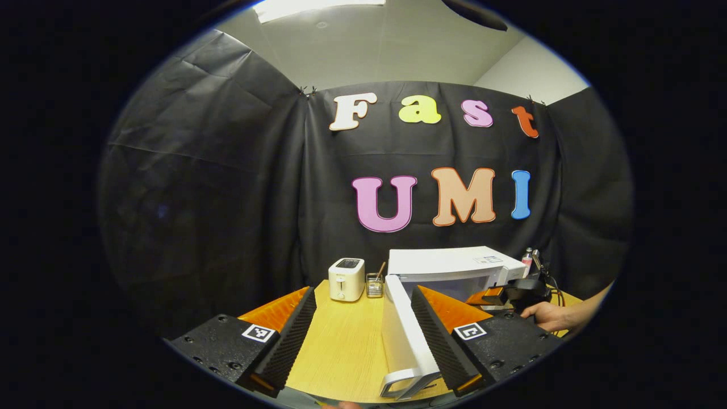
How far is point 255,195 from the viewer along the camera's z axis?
2.004ft

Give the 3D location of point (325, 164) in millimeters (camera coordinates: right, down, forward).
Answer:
(-188, -261, 904)

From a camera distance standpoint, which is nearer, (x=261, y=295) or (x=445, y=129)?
(x=261, y=295)

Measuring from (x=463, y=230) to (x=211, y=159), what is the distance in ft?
3.43

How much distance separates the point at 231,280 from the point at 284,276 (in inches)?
13.21

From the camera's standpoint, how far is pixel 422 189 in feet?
2.60

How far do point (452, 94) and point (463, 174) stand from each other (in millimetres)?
563

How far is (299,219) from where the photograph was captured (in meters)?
0.91

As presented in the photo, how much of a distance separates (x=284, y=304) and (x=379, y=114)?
997mm

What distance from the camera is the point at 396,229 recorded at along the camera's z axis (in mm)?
823

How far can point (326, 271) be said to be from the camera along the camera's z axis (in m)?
0.90

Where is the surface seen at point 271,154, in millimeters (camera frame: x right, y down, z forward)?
(-397, -271, 692)

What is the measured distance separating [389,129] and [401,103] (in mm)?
217

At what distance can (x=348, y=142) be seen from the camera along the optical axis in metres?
0.88

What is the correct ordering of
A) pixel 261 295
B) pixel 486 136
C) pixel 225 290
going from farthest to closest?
1. pixel 486 136
2. pixel 261 295
3. pixel 225 290

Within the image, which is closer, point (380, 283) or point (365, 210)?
point (380, 283)

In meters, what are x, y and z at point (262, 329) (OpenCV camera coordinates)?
(-0.051, 0.071, 0.063)

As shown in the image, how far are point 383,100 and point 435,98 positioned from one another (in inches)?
11.80

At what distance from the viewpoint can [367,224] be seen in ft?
2.81

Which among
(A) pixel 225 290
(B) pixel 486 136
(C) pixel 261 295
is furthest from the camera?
(B) pixel 486 136

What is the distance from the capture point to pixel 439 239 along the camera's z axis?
770 millimetres

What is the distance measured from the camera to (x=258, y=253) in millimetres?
605

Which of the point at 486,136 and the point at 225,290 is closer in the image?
the point at 225,290
